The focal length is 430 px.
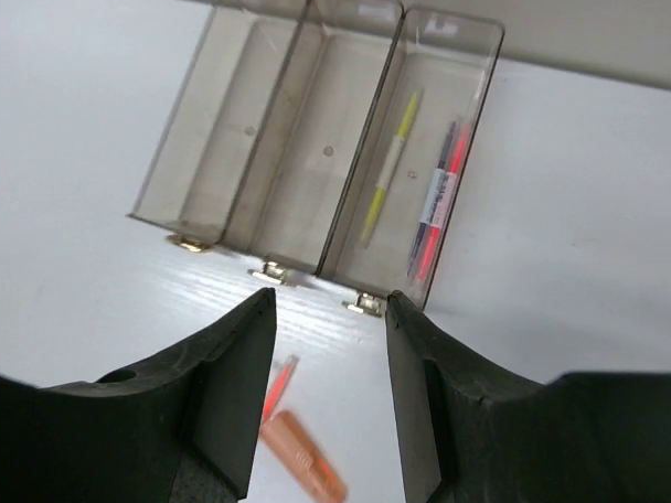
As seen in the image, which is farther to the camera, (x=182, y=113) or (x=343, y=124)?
(x=343, y=124)

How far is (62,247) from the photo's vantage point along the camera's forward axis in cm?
41.9

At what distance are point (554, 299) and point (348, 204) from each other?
0.181m

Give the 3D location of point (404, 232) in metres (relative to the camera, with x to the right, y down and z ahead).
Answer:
(0.058, -0.016, 0.365)

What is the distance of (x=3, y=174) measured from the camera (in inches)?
17.43

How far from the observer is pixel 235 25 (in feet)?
1.311

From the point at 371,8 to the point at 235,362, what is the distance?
343 millimetres

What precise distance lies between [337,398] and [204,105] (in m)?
0.286

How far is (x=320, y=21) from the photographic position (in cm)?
38.2

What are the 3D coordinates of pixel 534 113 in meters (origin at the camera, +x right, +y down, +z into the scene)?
(0.171, -0.119, 0.362)

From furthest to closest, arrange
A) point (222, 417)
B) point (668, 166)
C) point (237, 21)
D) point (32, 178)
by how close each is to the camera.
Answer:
1. point (32, 178)
2. point (237, 21)
3. point (668, 166)
4. point (222, 417)

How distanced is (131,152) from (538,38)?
378 millimetres

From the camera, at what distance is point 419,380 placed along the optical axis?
80 millimetres

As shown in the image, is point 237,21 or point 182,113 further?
point 237,21

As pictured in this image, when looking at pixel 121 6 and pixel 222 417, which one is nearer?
pixel 222 417

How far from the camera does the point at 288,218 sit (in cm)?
38.5

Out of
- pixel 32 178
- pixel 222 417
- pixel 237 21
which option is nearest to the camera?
pixel 222 417

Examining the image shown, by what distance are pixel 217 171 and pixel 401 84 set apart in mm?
185

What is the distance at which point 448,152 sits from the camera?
36.8cm

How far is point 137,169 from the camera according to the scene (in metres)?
0.419

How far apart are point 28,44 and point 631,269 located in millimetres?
622

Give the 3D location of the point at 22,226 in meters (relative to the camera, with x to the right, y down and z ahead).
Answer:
(-0.309, -0.025, 0.430)

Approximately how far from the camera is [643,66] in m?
0.332
